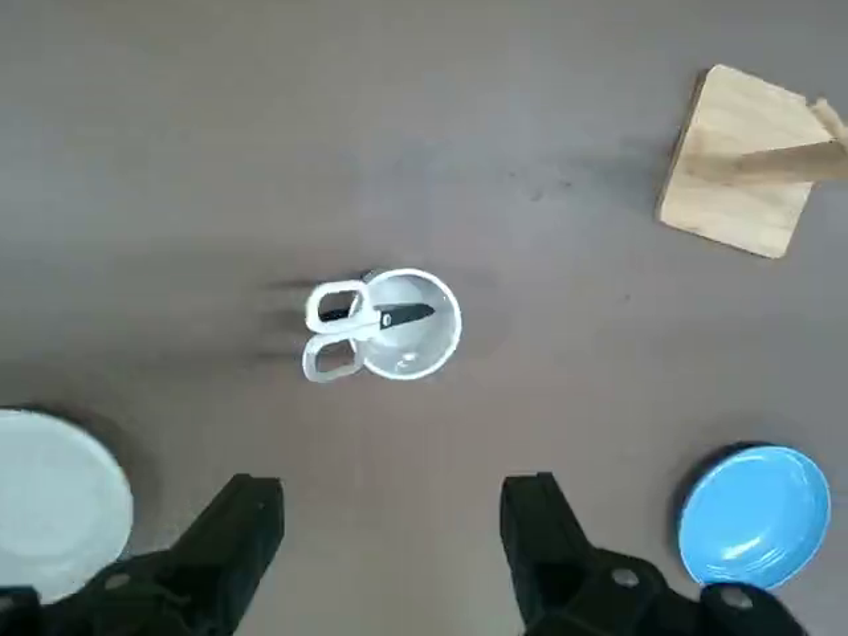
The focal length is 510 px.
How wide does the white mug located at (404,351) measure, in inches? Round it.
4 inches.
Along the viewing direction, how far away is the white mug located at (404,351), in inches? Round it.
19 inches.
